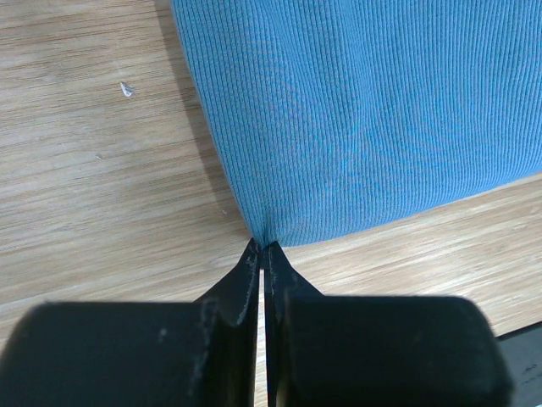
What is the depth value of the spot at (342, 205) in inches? Leave out the unit.
Answer: 5.5
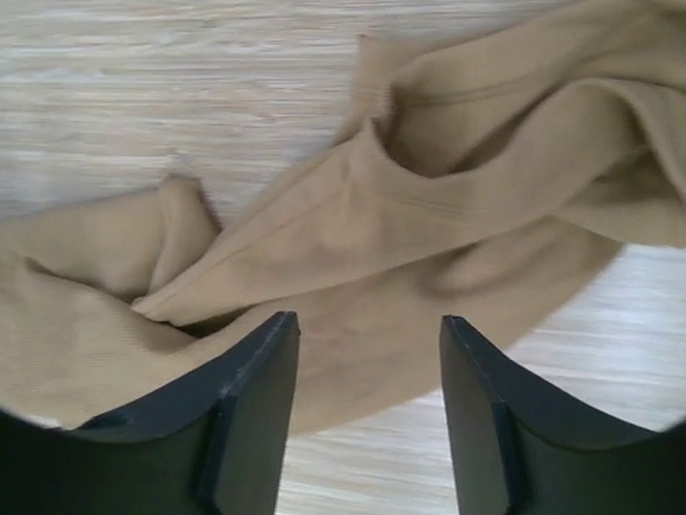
What is the depth value of the spot at (625, 313) in inches? Leave out the unit.
Answer: 9.4
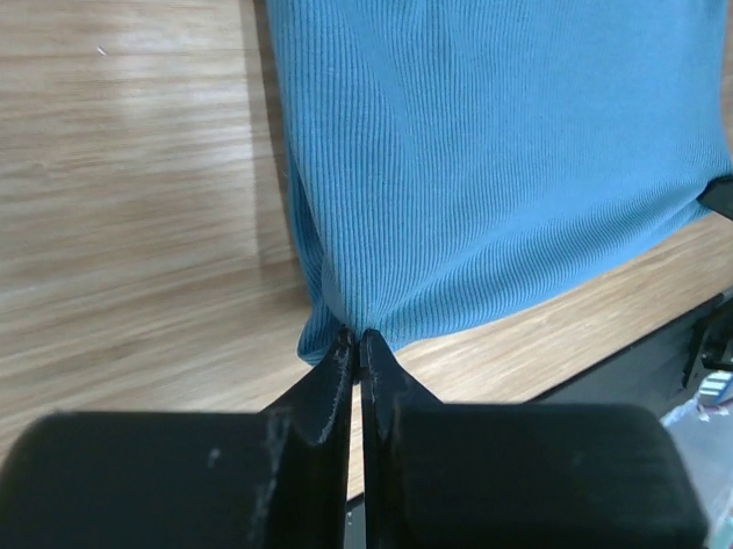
What is the depth value of the spot at (160, 114) in inches? Leave out the unit.
Answer: 4.5
